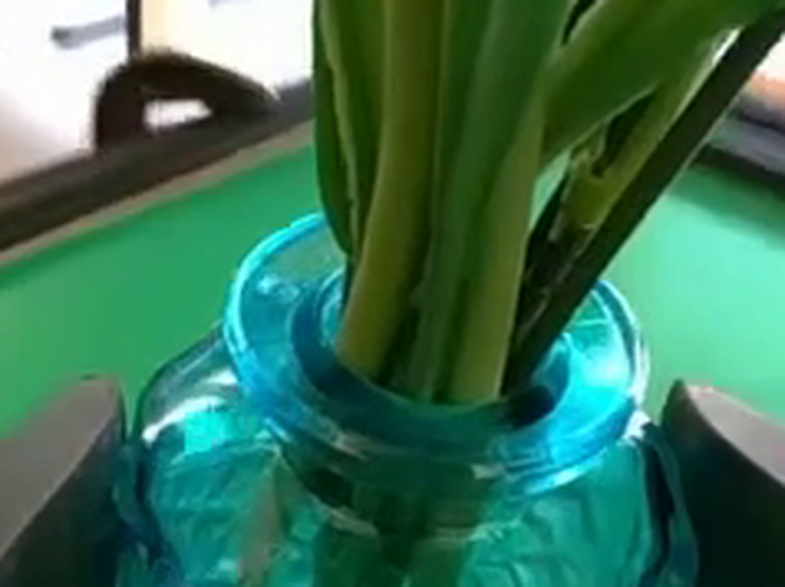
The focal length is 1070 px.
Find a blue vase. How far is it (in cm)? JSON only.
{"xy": [410, 565], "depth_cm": 8.7}
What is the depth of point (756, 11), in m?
0.06
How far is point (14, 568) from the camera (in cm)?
7.3
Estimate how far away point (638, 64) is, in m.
0.07
